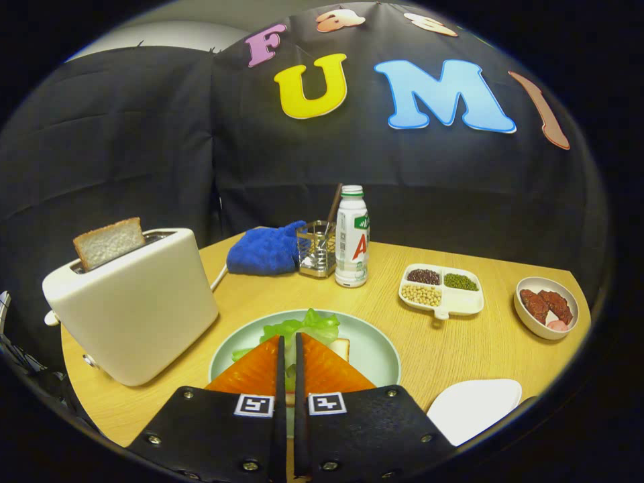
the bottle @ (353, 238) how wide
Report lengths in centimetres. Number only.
5.9
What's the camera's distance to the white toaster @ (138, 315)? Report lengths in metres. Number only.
0.177
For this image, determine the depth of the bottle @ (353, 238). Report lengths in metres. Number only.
0.364
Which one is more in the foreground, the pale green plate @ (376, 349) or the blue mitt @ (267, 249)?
pale green plate
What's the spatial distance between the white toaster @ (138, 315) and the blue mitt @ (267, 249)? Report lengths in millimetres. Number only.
319
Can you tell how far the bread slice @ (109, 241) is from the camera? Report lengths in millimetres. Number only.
196
